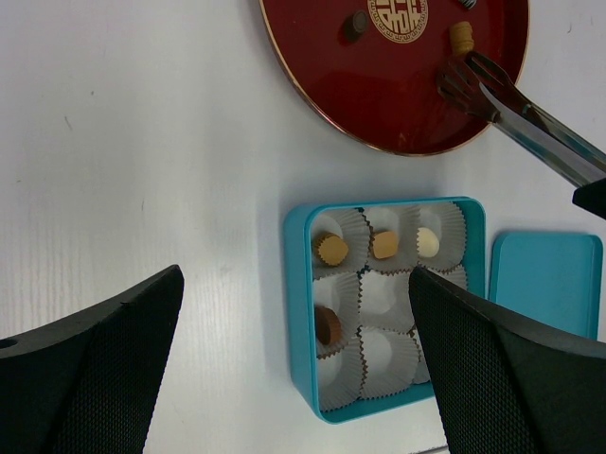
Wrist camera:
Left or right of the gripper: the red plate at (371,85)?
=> right
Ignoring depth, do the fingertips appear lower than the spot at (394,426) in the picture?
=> no
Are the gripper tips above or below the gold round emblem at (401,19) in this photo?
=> below
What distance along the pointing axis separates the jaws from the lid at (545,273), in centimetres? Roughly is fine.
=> 17
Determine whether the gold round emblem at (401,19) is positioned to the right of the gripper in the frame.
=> yes
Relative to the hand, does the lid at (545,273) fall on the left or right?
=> right
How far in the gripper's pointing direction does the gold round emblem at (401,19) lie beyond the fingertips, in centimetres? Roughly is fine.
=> 31
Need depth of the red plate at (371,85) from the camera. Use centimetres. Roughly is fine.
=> 36
